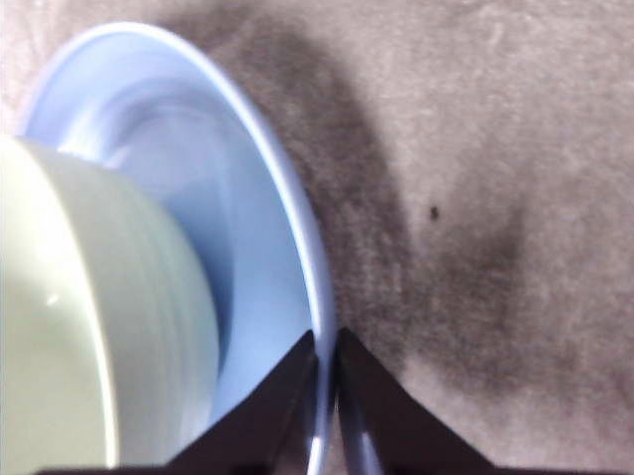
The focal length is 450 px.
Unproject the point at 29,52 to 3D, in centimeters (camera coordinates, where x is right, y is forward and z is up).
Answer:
(-16.6, 26.3, 10.7)

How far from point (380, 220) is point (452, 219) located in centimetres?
2.1

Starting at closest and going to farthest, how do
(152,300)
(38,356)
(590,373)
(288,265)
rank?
(590,373)
(152,300)
(288,265)
(38,356)

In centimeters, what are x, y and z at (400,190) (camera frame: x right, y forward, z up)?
(2.3, 12.1, 1.3)

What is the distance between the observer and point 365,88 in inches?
4.94

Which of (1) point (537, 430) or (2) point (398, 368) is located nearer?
(1) point (537, 430)

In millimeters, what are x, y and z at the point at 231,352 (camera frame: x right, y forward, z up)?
(-30, 159, -40)

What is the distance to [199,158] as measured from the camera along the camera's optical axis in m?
0.16

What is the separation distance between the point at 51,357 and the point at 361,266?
152mm

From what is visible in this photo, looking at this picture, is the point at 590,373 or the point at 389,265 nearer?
the point at 590,373

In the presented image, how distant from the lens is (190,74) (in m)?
0.15

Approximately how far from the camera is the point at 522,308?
0.339 ft

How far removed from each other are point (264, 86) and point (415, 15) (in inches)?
2.16

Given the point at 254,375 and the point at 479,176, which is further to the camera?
the point at 254,375

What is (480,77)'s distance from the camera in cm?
10.6

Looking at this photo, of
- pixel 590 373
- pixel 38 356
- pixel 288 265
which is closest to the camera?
pixel 590 373

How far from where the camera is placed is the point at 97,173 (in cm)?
13.0

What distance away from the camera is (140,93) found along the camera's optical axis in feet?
0.56

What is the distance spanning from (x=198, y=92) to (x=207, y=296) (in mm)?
69

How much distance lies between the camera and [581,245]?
0.10 m

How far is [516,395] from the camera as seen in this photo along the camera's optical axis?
0.11 meters

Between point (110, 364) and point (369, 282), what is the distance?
0.226ft

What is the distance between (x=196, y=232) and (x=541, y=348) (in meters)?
0.12
